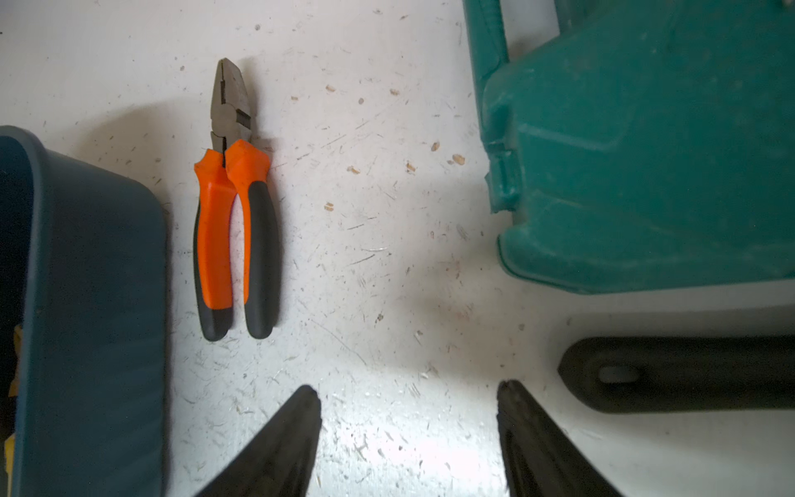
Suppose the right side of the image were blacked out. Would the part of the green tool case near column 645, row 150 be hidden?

Yes

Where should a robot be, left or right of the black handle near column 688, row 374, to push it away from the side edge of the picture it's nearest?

Right

